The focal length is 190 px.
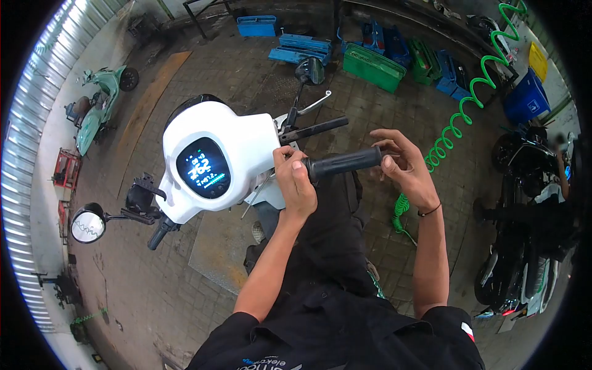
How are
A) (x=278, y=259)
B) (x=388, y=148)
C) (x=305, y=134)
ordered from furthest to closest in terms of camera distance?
(x=305, y=134)
(x=278, y=259)
(x=388, y=148)

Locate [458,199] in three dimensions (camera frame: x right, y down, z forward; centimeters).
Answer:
(131.3, 13.2, 110.6)

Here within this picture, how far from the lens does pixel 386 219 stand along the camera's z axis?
1.261 meters

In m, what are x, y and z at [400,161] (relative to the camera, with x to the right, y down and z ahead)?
(0.197, -0.041, 0.317)

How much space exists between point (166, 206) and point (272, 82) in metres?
1.600

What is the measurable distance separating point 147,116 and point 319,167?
266.3 centimetres

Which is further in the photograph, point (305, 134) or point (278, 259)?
point (305, 134)

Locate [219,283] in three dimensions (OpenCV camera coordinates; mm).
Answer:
(-615, 820, 1309)

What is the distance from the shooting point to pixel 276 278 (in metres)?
0.355

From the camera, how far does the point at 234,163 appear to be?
368mm

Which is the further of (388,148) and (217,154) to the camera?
(217,154)

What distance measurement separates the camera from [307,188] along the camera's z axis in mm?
310

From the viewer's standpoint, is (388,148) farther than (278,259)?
No

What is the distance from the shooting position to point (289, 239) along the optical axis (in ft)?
1.151

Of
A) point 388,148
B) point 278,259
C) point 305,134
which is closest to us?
point 388,148

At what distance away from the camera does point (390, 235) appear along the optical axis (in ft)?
4.058

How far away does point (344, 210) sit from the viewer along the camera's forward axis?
0.521 meters

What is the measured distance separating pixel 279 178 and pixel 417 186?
0.232 meters

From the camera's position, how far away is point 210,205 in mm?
394

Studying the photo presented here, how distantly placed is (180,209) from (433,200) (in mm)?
515

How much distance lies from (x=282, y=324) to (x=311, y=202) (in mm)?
250

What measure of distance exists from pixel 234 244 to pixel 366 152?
1313 millimetres

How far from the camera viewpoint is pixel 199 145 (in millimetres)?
356
